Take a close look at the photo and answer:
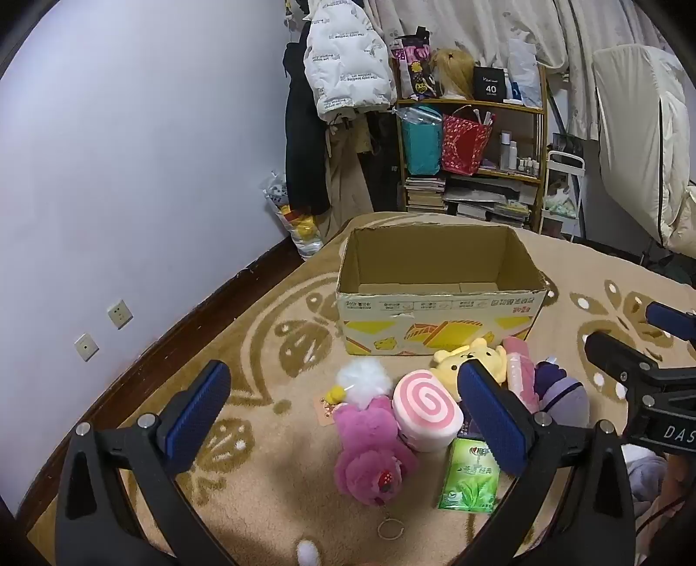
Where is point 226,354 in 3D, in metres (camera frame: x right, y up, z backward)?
(-0.182, -0.109, -0.378)

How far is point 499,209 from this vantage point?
1.081 metres

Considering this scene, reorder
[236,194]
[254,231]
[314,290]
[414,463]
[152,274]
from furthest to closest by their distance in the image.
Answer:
[254,231]
[236,194]
[152,274]
[314,290]
[414,463]

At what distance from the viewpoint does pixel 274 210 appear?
125.2cm

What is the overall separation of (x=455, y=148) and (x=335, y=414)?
1.093 metres

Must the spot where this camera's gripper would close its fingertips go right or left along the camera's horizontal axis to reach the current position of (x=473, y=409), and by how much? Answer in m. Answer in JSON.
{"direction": "right", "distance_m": 0.050}

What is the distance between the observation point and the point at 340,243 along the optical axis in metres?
0.636

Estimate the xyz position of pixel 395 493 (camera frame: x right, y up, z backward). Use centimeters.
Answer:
(4.4, -17.9, -17.6)

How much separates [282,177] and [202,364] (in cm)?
106.3

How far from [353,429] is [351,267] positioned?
0.711 feet

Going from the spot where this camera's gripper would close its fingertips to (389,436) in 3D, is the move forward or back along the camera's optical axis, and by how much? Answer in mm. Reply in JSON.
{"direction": "forward", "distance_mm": 86}

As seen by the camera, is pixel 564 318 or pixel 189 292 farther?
pixel 189 292

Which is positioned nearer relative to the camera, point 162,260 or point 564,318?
point 564,318

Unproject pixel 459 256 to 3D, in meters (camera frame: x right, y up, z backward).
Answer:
(0.176, 0.043, -0.383)

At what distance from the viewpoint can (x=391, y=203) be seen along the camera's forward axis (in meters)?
1.311

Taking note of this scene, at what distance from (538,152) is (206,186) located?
154.3 centimetres

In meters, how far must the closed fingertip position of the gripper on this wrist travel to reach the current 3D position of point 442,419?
0.143

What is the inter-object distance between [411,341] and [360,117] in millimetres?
1124

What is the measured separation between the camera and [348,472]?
0.638 feet

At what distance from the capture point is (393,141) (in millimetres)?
1199

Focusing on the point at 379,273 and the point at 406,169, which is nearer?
the point at 379,273

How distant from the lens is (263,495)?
0.200 m

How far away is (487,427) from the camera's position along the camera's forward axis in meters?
0.074

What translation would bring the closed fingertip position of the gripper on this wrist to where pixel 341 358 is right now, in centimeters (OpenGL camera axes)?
(-0.4, -6.2, -21.3)

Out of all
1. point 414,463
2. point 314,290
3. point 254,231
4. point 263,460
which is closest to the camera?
point 414,463

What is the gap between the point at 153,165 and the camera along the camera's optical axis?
2.454 feet

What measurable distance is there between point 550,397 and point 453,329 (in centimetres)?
14.9
